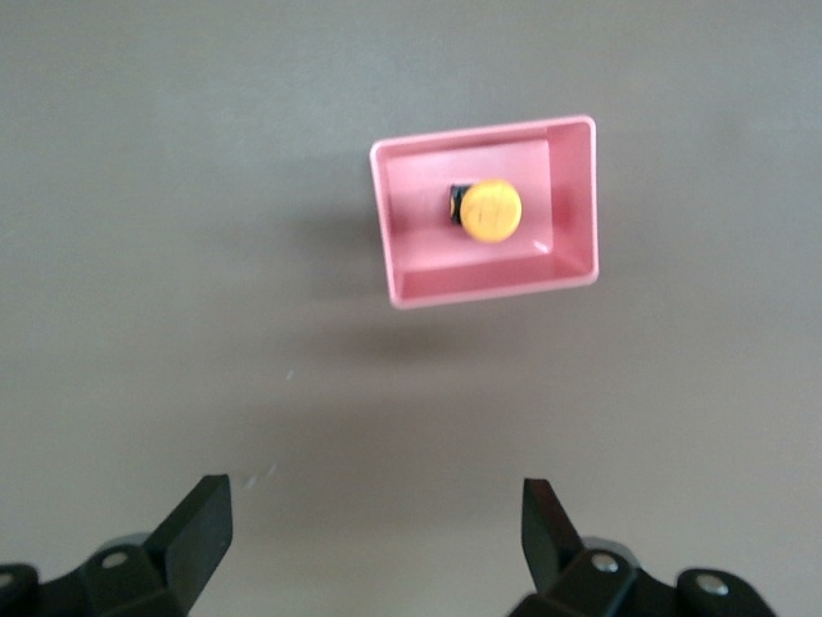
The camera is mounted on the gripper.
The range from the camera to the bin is fourteen inches.
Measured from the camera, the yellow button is twelve inches away.
